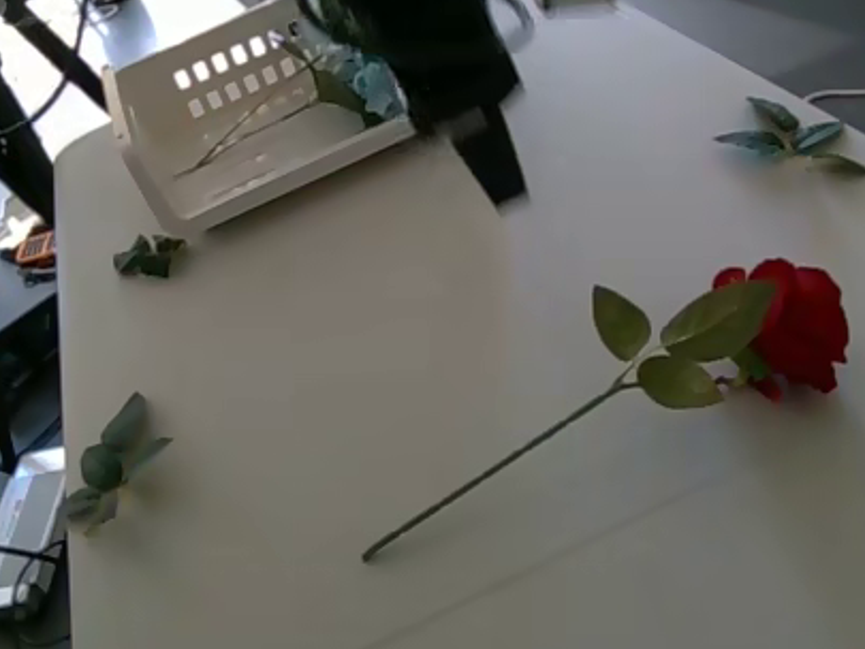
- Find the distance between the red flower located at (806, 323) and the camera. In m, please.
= 0.507
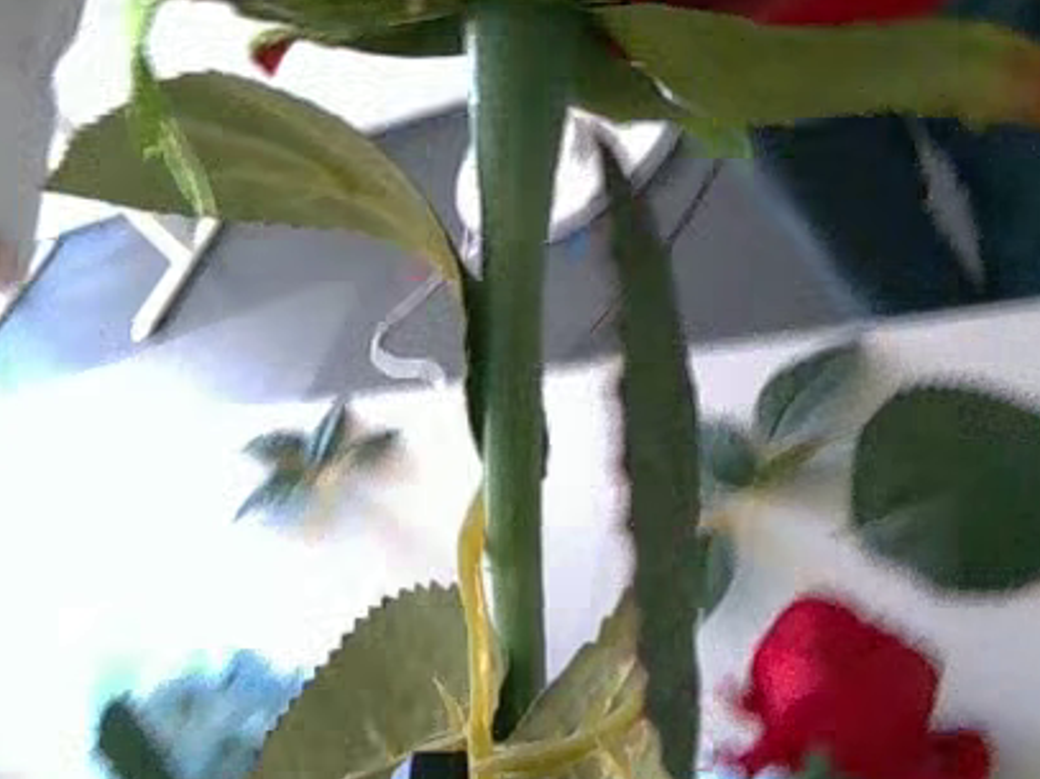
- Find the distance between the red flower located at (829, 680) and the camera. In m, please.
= 0.326
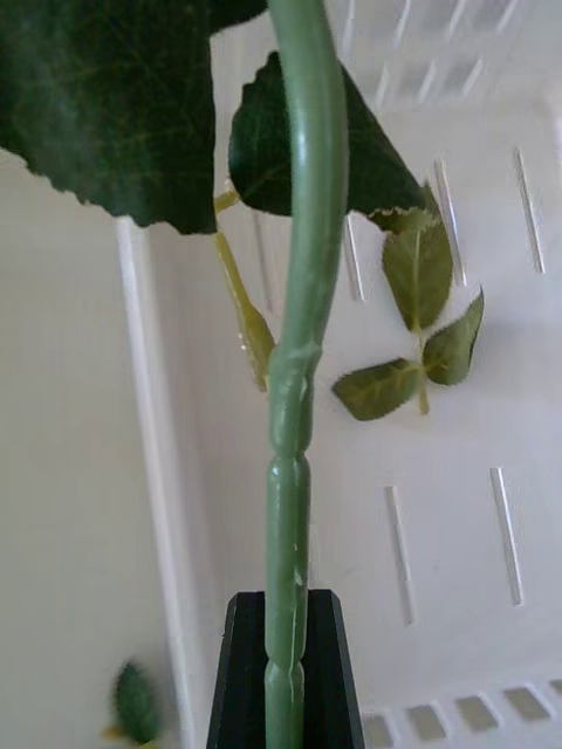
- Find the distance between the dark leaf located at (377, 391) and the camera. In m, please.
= 0.239
